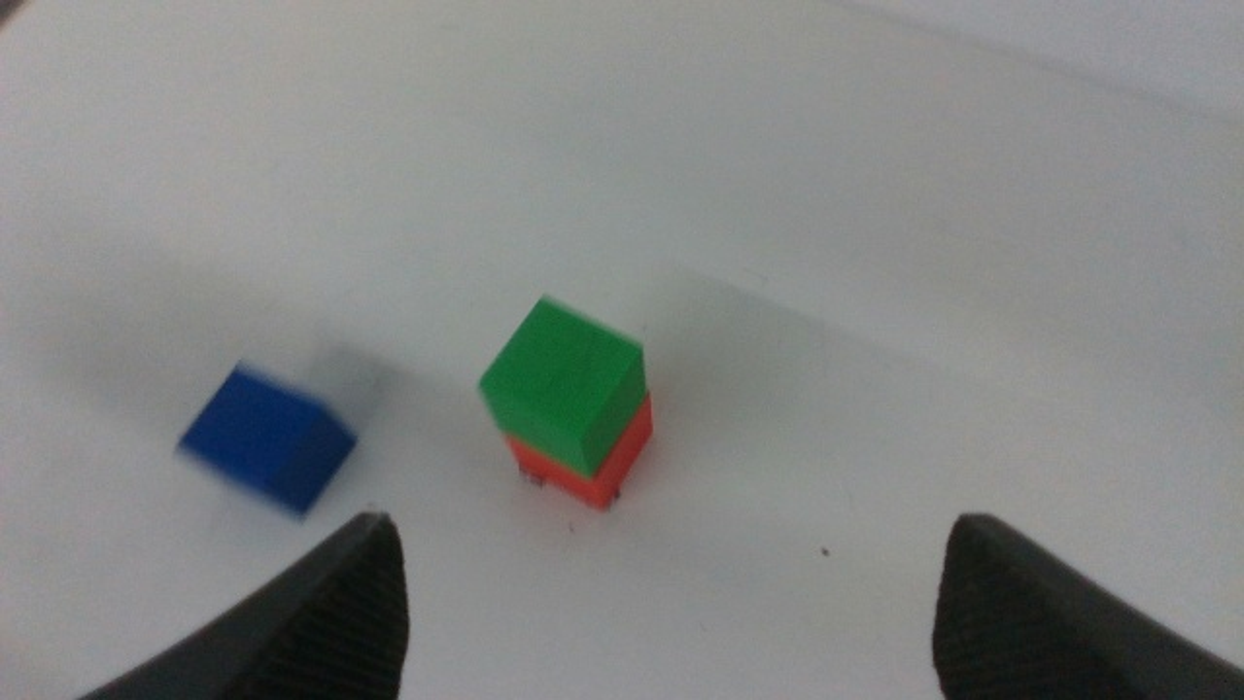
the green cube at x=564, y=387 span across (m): 0.065
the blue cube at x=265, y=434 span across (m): 0.065
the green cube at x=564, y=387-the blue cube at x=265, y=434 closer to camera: green cube
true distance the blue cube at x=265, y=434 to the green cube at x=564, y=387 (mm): 153
